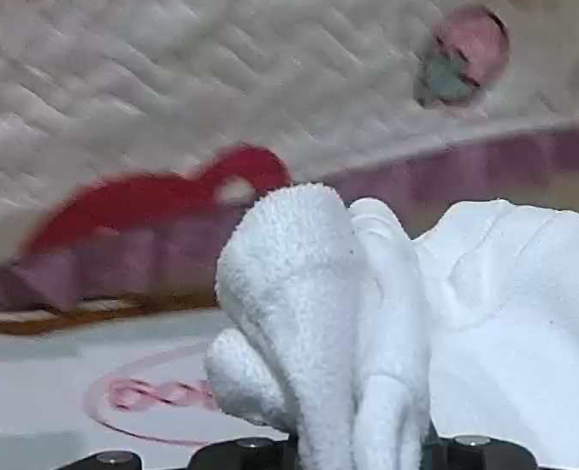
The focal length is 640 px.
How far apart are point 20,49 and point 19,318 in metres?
0.190

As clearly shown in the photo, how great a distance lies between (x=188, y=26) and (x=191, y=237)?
145mm

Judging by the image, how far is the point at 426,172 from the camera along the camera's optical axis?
1.491 feet

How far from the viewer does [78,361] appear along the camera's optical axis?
1.320 ft

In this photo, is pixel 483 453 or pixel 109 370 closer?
pixel 483 453

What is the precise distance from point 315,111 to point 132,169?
125 millimetres

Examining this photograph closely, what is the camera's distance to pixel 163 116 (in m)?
0.399

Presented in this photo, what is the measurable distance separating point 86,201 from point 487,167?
0.286 meters

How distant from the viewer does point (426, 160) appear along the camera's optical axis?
45.1cm

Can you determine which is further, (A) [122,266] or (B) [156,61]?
(A) [122,266]

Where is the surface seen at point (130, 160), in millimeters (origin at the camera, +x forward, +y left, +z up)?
(406, 103, 49)

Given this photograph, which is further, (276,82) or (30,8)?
(276,82)

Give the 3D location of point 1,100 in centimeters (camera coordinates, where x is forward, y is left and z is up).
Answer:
(36.7, 18.1, 8.4)

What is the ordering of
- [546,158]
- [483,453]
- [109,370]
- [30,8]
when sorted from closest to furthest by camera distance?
1. [483,453]
2. [30,8]
3. [109,370]
4. [546,158]

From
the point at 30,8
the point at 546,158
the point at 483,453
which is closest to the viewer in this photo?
the point at 483,453

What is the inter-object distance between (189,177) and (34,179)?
10.3 cm

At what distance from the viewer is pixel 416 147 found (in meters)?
0.447

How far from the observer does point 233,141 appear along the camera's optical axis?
1.370ft

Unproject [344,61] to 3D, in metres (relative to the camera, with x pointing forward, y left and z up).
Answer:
(0.409, -0.034, 0.113)

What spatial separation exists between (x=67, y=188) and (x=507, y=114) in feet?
1.029

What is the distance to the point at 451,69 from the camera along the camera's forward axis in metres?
0.427

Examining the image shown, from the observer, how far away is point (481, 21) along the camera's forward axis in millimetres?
415

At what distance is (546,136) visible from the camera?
1.501ft
